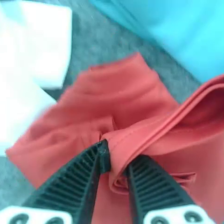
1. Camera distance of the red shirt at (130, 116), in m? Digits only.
0.153
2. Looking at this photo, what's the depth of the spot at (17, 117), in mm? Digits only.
163
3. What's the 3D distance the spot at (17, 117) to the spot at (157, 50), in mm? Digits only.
127
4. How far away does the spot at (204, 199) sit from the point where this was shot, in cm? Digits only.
15.1
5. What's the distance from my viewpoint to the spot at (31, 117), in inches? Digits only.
6.6
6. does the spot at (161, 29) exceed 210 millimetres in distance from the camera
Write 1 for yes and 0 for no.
0
